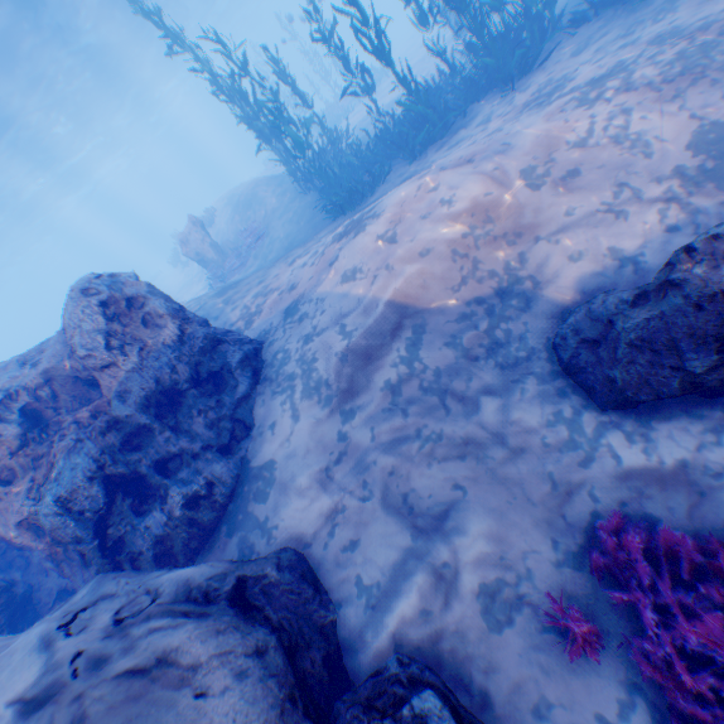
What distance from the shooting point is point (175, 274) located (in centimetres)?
3356

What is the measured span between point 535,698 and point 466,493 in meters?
1.67

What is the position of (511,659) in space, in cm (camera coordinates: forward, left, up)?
(358, -127, -253)

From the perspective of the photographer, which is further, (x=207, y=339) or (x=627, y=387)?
(x=207, y=339)

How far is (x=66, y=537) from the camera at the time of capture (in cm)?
486

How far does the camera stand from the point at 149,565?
5087 millimetres

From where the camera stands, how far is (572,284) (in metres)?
5.12

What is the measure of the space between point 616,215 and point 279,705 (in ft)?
20.5

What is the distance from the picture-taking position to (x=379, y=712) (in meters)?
3.14

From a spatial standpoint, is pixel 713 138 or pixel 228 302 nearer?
pixel 713 138

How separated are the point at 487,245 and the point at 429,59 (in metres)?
20.4

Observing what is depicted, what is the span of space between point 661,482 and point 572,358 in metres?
1.42

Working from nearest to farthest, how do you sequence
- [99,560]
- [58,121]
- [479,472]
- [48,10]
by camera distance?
[479,472] → [99,560] → [48,10] → [58,121]

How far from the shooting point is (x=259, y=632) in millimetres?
3458

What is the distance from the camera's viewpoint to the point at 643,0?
320 inches

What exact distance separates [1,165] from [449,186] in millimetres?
33295

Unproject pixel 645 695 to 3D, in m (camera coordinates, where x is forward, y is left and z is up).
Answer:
(3.23, -2.14, -2.53)

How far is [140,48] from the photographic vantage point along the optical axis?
94.4 ft

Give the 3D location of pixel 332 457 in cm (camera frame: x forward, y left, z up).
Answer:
(509, 38, -118)

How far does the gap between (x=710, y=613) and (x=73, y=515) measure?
6.29 meters

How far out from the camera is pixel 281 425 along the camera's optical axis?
5.65 meters

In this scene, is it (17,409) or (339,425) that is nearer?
(339,425)

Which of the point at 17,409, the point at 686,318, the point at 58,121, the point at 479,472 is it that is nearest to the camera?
the point at 686,318
